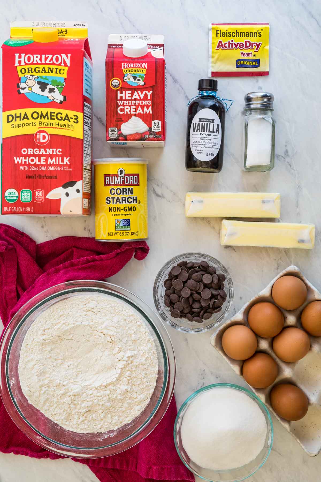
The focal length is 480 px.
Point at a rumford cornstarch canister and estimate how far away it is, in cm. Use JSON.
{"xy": [120, 199], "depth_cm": 58.2}
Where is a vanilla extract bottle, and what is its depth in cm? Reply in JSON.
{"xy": [206, 128], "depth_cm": 59.4}
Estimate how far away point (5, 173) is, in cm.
57.4
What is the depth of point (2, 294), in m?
0.626
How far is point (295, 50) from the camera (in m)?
0.633
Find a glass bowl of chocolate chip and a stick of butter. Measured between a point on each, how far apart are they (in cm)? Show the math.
Glass bowl of chocolate chip: pixel (193, 292), depth ≈ 59.6 cm
Stick of butter: pixel (267, 234), depth ≈ 61.5 cm
Offset in the image plane ≈ 12.0 cm
Depth offset = 61.5 - 59.6 = 1.9 cm
Distance = √(offset in the image plane² + depth offset²) = √(12.0² + 1.9²) = 12.1 cm
